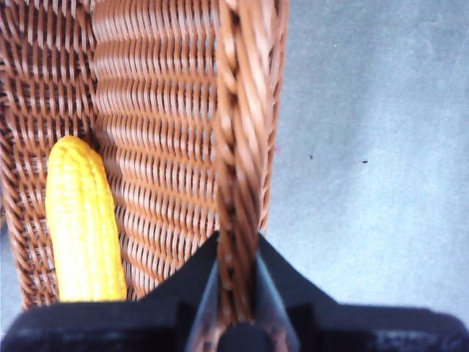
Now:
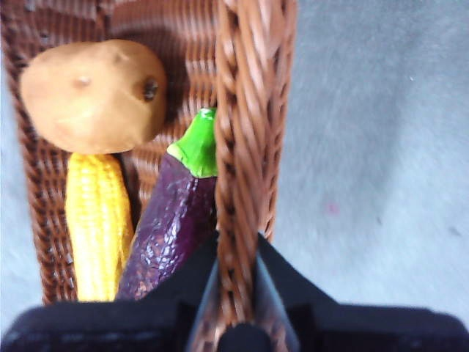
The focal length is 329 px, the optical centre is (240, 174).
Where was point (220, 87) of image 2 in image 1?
moved
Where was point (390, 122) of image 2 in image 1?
[318, 79]
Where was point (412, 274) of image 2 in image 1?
[334, 197]
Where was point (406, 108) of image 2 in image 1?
[329, 68]
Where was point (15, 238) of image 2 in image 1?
out of view
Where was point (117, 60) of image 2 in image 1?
out of view
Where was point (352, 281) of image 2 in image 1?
[290, 206]
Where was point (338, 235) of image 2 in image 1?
[280, 169]
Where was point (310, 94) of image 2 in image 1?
hidden
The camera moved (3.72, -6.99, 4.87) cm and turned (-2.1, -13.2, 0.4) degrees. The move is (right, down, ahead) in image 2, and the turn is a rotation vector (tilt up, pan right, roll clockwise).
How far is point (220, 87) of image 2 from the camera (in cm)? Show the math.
In image 1: it moved, so can't triangulate
Depth by eye ≈ 10.2 cm
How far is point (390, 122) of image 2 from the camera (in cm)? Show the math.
In image 1: (318, 79)
Lens distortion: small
Without the rotation = (318, 79) rotated by (2.1, 13.2, -0.4) degrees = (405, 56)
Shift in y = 56 − 122 = -66 px
Pixels from centre = 56 − 174 = -118 px
Depth = (focal length × move down − pixels from centre × move ahead) ÷ shift = (329 × (-6.99) − (-118) × 4.87) ÷ (-66) = (-2299.71 − (-574.66)) ÷ (-66) = -1725.05 ÷ (-66) = 26.1 cm
